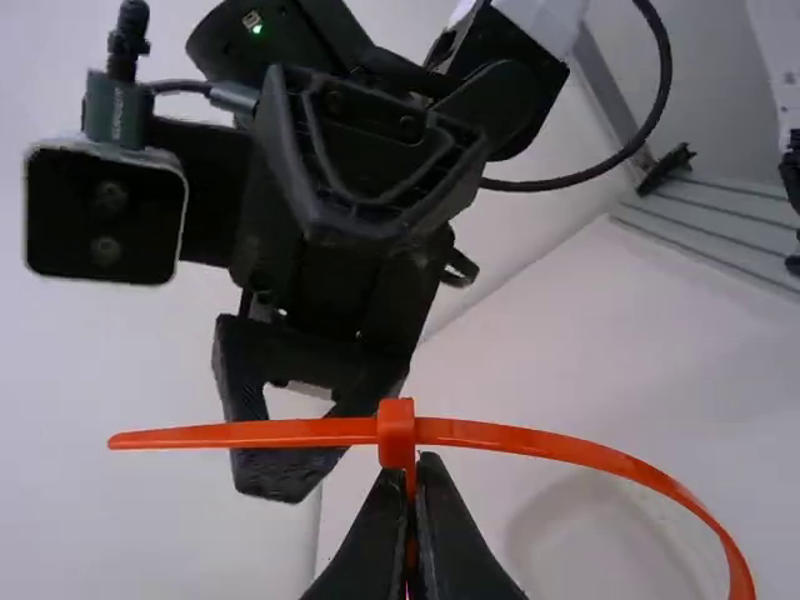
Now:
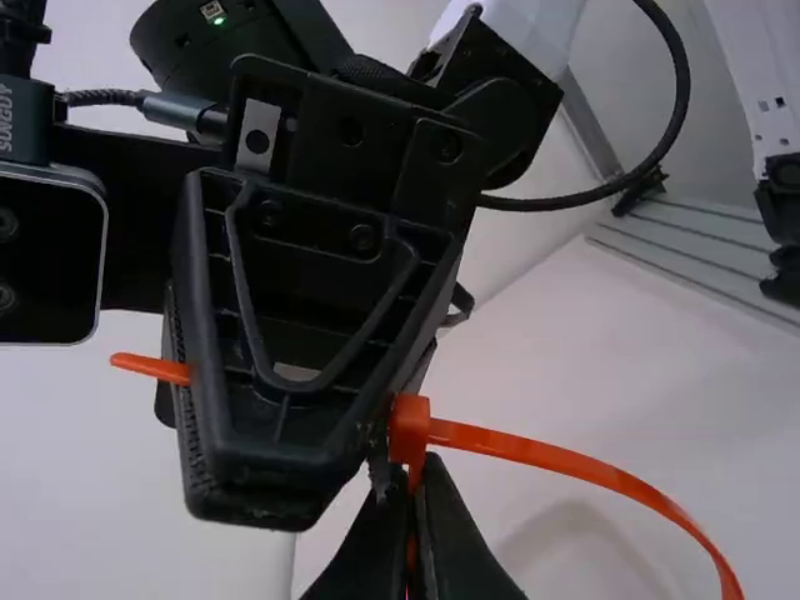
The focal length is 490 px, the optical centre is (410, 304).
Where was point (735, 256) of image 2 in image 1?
[760, 234]
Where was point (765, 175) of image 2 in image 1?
[790, 148]
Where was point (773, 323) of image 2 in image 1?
[797, 300]
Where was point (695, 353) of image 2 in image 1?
[716, 330]
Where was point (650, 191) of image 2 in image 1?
[676, 170]
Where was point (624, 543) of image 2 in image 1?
[638, 512]
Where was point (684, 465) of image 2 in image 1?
[700, 439]
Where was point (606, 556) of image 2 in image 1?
[621, 525]
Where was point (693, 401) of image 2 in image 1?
[712, 378]
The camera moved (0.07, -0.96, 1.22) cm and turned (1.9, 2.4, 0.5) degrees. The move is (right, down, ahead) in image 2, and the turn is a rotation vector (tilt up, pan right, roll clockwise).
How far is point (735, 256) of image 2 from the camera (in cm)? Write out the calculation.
In image 1: (760, 234)
Lens distortion: small
With the camera's turn undone = (760, 234) rotated by (-1.9, -2.4, -0.5) degrees = (728, 249)
Shift in x = 728 − 735 = -7 px, too small to triangulate
Depth by eye ≈ 57.7 cm
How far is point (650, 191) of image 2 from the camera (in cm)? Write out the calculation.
In image 1: (676, 170)
Lens distortion: small
With the camera's turn undone = (676, 170) rotated by (-1.9, -2.4, -0.5) degrees = (647, 188)
Shift in x = 647 − 650 = -3 px, too small to triangulate
Depth by eye ≈ 81.5 cm
